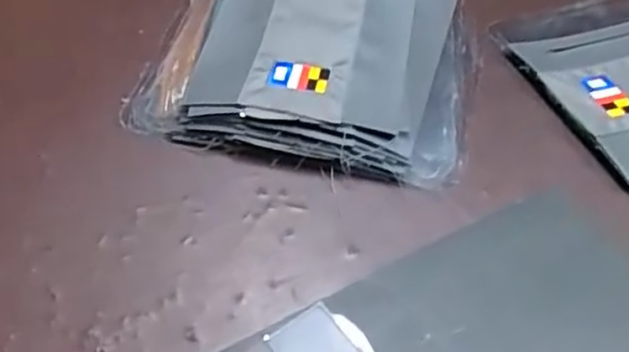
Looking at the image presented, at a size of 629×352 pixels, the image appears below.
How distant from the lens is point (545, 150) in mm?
553

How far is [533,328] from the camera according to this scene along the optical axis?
1.429 feet

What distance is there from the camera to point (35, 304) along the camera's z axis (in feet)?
1.420

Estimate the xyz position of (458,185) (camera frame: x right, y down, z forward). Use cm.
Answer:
(11.2, 0.7, 52.0)

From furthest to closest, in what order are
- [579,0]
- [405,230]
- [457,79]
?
[579,0] > [457,79] > [405,230]

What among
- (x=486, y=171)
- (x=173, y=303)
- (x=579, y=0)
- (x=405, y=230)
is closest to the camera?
(x=173, y=303)

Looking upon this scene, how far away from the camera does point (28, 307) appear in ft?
1.414

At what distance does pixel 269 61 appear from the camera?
553mm

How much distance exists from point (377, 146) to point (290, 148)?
0.222 feet

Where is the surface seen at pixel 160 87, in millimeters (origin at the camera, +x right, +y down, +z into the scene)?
(-133, -76, 565)

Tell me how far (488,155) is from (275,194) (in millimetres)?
180

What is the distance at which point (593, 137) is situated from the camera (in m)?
0.548

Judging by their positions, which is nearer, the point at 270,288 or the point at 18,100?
the point at 270,288

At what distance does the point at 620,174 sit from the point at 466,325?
20.2cm

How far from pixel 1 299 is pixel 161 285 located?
0.104 meters

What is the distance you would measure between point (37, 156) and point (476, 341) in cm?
35.5

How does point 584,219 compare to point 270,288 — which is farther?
point 584,219

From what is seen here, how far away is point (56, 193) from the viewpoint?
497mm

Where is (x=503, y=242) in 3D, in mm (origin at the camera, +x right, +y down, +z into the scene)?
(135, 48, 482)

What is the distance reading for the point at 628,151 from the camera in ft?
1.781

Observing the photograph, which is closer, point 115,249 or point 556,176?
point 115,249

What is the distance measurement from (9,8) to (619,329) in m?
1.246

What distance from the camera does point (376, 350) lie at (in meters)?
0.423
